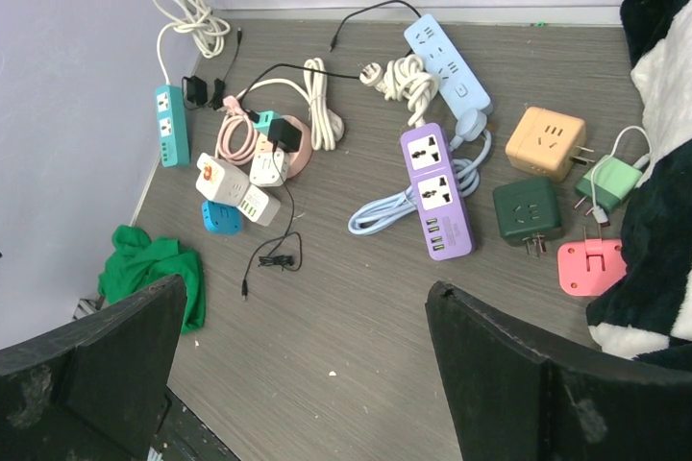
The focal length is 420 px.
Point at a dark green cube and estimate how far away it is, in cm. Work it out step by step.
Position in the image: (526, 204)
Endpoints: (522, 180), (532, 236)
Size in the image = √((532 − 522)² + (236 − 180)²) = 57 px
True size ≈ 5.9 cm
Distance from the camera = focal length × true size / size in the image = 420 × 5.9 / 57 = 43.5 cm
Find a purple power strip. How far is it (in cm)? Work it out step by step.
Position in the image: (441, 206)
Endpoints: (420, 127), (453, 257)
Size in the image = √((453 − 420)² + (257 − 127)²) = 134 px
True size ≈ 15.8 cm
Distance from the camera = focal length × true size / size in the image = 420 × 15.8 / 134 = 49.5 cm
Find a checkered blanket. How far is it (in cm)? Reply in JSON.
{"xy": [658, 312], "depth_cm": 27.0}
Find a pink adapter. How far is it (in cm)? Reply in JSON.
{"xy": [591, 261], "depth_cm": 41.3}
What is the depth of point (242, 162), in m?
0.74
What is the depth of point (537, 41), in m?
0.51
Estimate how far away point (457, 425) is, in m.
0.12
